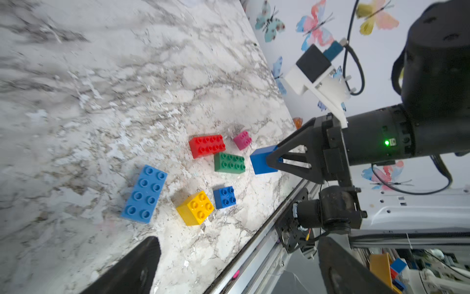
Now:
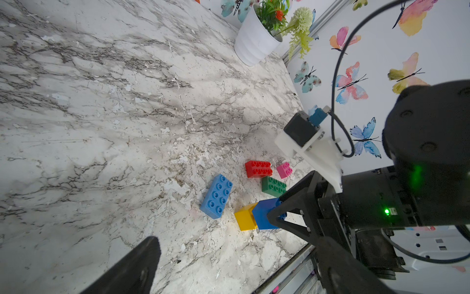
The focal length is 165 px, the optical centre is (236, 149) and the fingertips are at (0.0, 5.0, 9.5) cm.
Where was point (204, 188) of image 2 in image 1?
[124, 187]
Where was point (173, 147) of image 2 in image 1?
[58, 139]
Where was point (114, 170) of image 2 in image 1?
out of view
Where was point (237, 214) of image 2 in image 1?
[180, 208]
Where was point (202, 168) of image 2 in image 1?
[119, 160]
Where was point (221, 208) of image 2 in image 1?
[149, 210]
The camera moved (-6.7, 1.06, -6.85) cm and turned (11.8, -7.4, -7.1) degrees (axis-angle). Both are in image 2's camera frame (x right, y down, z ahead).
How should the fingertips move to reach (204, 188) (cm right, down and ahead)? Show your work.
Same point in image 1: (124, 187)
Lens distortion: small
With the camera's turn undone = (124, 187) rotated by (-11.8, 7.4, 7.1) degrees = (142, 207)
Shift in x = 142 - 204 = -62 px
Pixels from centre = 142 - 236 = -94 px
Depth = (focal length * move right - pixels from centre * move ahead) / shift = (165 * (-6.7) - (-94) * (-6.85)) / (-62) = (-1105.5 - 643.9) / (-62) = -1749.4 / (-62) = 28.2 cm
Right of the camera: about -5.6 cm
Down from the camera: about 6.1 cm
Offset = (right, down, depth) - fingertips = (-5.6, 6.1, 28.2) - (0.0, 5.0, 9.5) = (-5.6, 1.1, 18.7) cm
Would the fingertips close on that exact spot? no
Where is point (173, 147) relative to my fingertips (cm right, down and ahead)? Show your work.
Same point in image 1: (58, 139)
Lens distortion: small
With the camera's turn undone = (58, 139) rotated by (-11.8, 7.4, 7.1) degrees = (99, 154)
Shift in x = 99 - 173 = -74 px
Pixels from centre = 99 - 236 = -137 px
Depth = (focal length * move right - pixels from centre * move ahead) / shift = (165 * (-6.7) - (-137) * (-6.85)) / (-74) = (-1105.5 - 938.45) / (-74) = -2043.95 / (-74) = 27.6 cm
Right of the camera = (x - centre x) * depth / focal length = (173 - 236) * 27.6 / 165 = -10.5 cm
Down from the camera = (y - centre y) * depth / focal length = (147 - 149) * 27.6 / 165 = -0.3 cm
Offset = (right, down, depth) - fingertips = (-10.5, -0.3, 27.6) - (0.0, 5.0, 9.5) = (-10.5, -5.3, 18.1) cm
Would the fingertips close on that exact spot? no
